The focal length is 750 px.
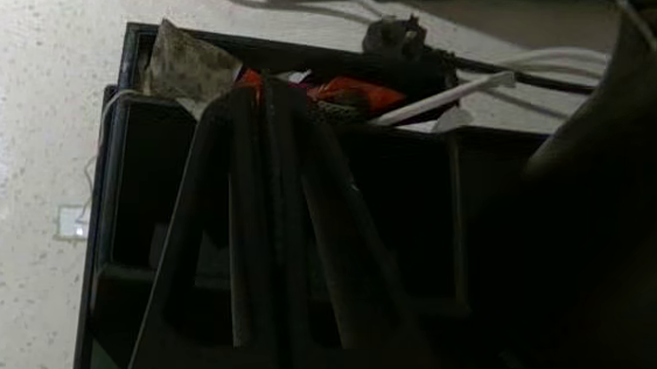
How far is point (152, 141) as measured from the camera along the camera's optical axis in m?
0.33

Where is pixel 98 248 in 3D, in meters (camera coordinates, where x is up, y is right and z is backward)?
(-0.027, -0.095, -0.300)

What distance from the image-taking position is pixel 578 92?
500 mm

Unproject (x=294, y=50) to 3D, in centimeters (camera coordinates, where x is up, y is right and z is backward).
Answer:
(6.2, -1.7, -35.1)

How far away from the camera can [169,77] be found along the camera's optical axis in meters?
0.32

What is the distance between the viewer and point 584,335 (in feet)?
1.09

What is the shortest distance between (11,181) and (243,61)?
0.455ft

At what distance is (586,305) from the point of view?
32.6 cm

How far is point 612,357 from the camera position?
33.4 centimetres

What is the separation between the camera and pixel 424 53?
19.35 inches

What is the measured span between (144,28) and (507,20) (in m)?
0.30

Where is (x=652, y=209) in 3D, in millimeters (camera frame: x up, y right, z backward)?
(-8, 110, -285)

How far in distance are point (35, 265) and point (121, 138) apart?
3.49 inches

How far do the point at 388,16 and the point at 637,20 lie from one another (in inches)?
8.03

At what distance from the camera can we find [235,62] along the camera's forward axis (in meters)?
0.34

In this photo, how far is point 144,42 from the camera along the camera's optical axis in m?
0.34
